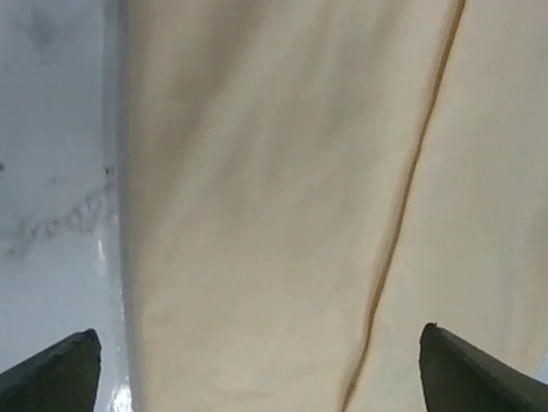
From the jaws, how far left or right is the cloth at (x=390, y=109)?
Right 4.8 centimeters
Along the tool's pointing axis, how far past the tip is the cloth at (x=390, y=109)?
9.9 centimeters
